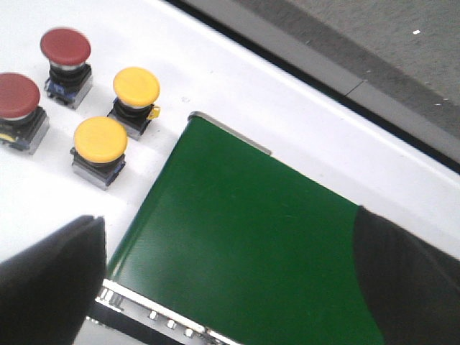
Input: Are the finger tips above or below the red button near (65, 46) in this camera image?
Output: Below.
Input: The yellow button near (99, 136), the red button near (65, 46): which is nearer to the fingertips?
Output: The yellow button.
